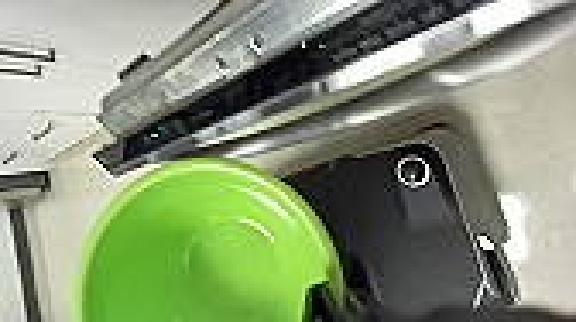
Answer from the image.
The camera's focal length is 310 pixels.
### Give a pixel on a yellow-green bowl, and its distance along the optical axis in millimeters.
<207, 244>, 213 mm

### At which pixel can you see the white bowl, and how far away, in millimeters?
I don't see any white bowl in this image.

### Tell me which of the spot at pixel <224, 244> and the spot at pixel <522, 169> is more distant from the lens.
The spot at pixel <522, 169> sits farther back.

